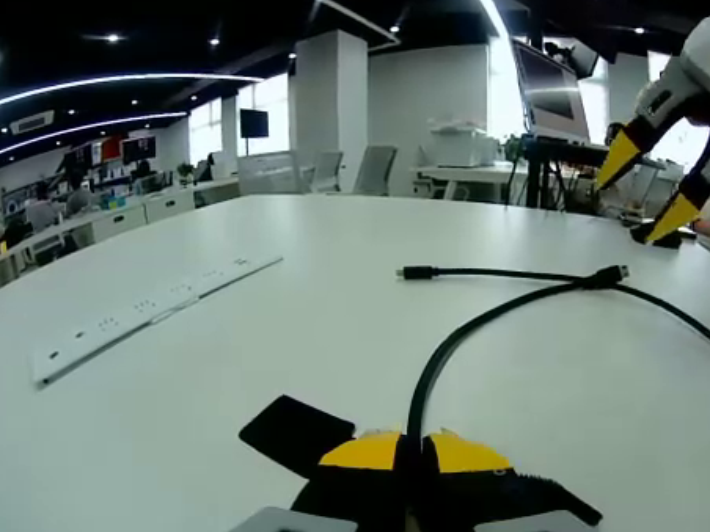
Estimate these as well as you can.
- Guess how far the spot at pixel 605,107 is from the lens. Answer in meters. Just the number.
= 2.96
- Guess how far the spot at pixel 215,44 is from the lens. Answer in meters. Just the number.
= 3.77
- Guess how far the spot at pixel 228,134 is from the lens. Answer in meters. Just the number.
= 6.21
- Guess how far the spot at pixel 159,231 is from the lens. Answer in meters. Just the number.
= 0.65
- Guess how far the spot at pixel 368,94 is from the lens. Answer in meters. Just the number.
= 4.74
- Guess how far the spot at pixel 285,87 is from the lens. Answer in meters. Just the number.
= 5.21
